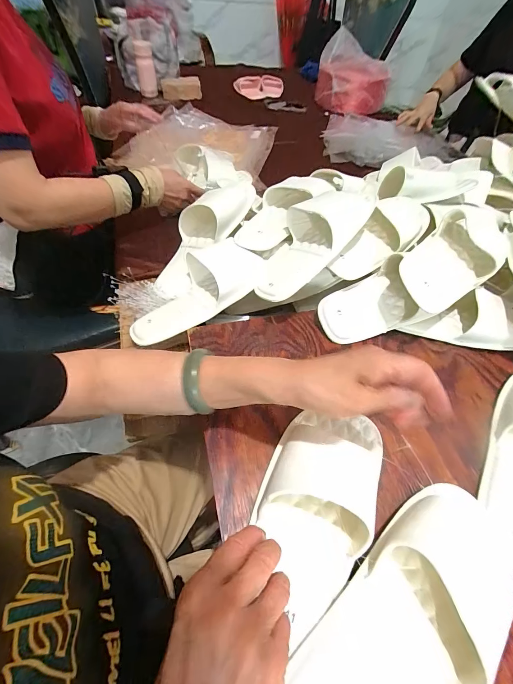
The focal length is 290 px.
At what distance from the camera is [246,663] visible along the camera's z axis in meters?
0.158

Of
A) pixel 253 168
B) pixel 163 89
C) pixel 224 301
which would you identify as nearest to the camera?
pixel 224 301

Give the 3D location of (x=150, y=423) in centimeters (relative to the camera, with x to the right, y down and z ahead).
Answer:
(-14.1, 10.9, 39.4)

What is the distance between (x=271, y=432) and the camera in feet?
1.103

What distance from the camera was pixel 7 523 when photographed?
0.193 meters

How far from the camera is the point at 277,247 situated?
47.3 centimetres

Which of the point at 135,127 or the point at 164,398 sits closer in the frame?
the point at 164,398

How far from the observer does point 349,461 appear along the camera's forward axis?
276mm

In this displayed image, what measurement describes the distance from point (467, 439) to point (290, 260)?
32.7 cm

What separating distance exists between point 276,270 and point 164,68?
1.409 meters

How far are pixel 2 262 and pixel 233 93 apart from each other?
4.377 feet

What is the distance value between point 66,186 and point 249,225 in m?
0.311

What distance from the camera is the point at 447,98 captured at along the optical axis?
1279 millimetres

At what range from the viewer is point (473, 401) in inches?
15.44

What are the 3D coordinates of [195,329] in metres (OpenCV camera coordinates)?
(-0.088, -0.018, 0.424)

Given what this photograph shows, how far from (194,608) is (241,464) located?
147 millimetres

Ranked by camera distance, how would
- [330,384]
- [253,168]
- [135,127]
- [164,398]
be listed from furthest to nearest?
[253,168] > [135,127] > [164,398] > [330,384]

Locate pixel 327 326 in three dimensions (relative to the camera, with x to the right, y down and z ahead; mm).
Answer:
(103, -22, 428)

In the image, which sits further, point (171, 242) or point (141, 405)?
point (171, 242)

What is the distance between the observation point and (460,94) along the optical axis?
1.251m

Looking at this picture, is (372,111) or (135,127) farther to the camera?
(372,111)

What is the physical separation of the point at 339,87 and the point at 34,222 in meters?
1.344

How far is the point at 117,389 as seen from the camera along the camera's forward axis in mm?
296
